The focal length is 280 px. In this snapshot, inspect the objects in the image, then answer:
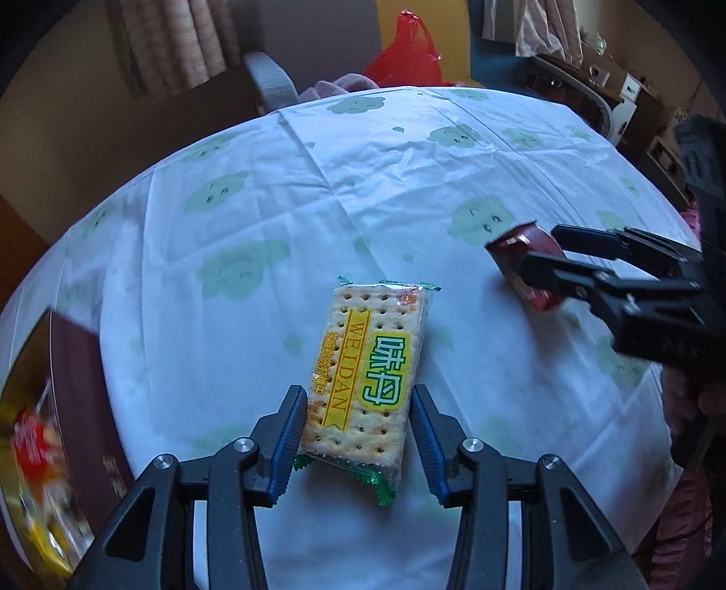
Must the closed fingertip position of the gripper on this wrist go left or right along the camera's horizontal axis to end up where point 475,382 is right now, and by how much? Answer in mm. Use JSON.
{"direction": "right", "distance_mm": 65}

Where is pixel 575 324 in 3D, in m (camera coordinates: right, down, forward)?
(0.150, 0.005, 0.149)

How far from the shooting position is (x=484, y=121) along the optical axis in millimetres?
248

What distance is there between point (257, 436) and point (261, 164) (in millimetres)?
235

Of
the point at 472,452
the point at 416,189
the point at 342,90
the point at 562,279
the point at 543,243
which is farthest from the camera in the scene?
the point at 342,90

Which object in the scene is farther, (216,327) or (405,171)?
(405,171)

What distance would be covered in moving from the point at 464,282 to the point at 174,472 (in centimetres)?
17.5

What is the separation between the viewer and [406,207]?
19.2 cm

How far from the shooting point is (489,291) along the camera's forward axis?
0.533 feet

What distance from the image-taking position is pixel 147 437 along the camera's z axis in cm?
12.5

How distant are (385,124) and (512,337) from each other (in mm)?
243

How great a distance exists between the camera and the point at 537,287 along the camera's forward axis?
0.419ft

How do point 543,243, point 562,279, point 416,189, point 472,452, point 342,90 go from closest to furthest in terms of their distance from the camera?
point 472,452, point 562,279, point 543,243, point 416,189, point 342,90

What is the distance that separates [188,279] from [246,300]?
56 mm

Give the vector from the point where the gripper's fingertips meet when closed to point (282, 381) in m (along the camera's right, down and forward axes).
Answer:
(-0.040, 0.000, 0.015)

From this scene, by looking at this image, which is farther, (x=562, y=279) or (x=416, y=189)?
(x=416, y=189)

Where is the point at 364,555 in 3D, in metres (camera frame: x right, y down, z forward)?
(0.004, 0.121, 0.104)

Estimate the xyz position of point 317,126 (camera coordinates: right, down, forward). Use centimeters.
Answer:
(-4.1, -19.8, 24.0)

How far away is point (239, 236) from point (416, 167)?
0.155 meters

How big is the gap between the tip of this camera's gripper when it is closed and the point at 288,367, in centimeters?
4.2

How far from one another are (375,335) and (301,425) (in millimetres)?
50

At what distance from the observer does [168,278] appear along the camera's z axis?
0.574 ft

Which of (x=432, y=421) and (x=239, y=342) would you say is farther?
(x=239, y=342)

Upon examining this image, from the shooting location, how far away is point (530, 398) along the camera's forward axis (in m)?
0.133

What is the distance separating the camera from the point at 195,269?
0.178m

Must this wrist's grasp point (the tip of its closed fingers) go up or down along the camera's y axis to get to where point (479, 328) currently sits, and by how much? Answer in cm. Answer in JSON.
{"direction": "up", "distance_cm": 2.8}

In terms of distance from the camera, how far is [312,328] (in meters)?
0.158
